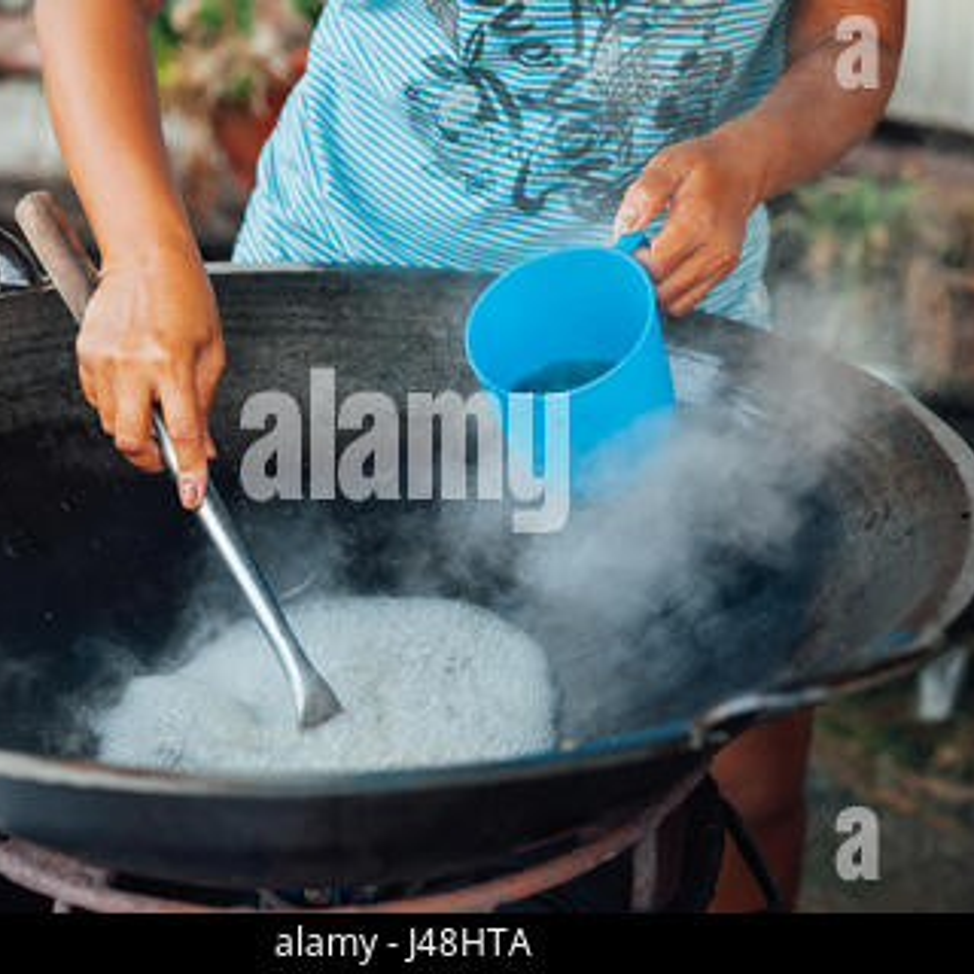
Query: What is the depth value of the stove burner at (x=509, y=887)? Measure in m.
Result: 1.108 m
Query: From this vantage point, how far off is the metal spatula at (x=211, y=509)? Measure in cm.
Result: 119.8 cm
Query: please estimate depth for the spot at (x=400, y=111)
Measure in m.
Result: 1.364 m
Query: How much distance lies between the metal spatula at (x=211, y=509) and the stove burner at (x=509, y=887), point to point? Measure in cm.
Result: 28.2 cm
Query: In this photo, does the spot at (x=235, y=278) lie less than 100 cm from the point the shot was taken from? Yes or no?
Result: no
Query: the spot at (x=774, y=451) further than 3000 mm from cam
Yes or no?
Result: no
